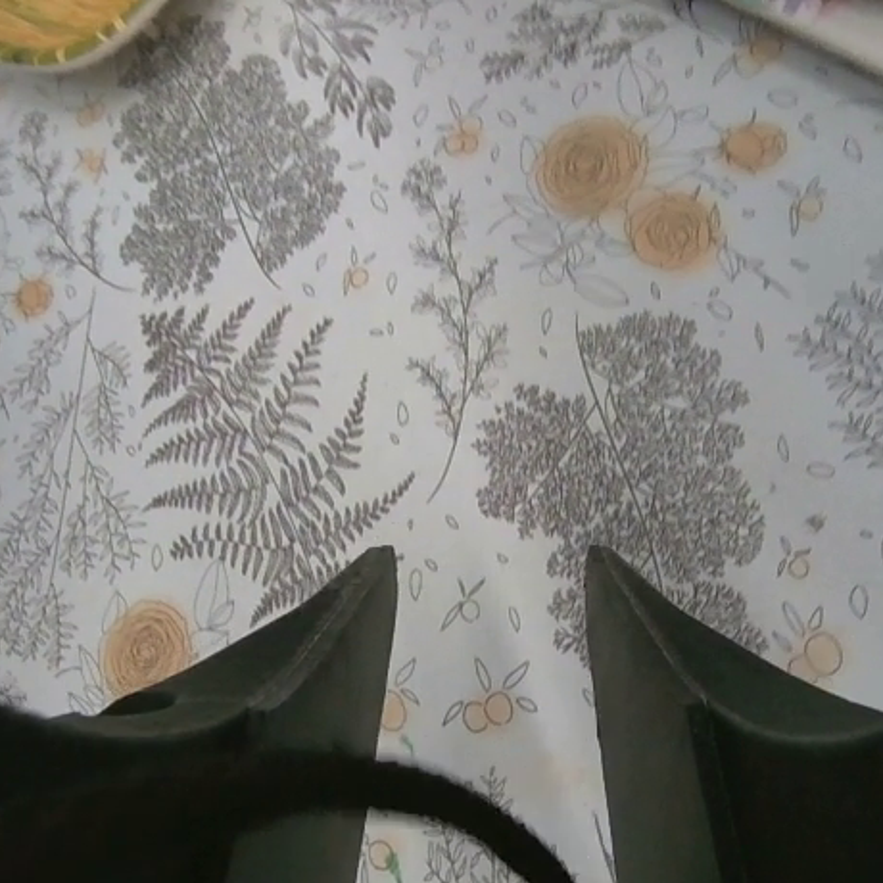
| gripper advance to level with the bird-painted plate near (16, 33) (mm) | 295 |
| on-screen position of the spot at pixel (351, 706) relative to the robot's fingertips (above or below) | below |
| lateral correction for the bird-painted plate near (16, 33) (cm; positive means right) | -22 |
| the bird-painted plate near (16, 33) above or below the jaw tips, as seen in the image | above |
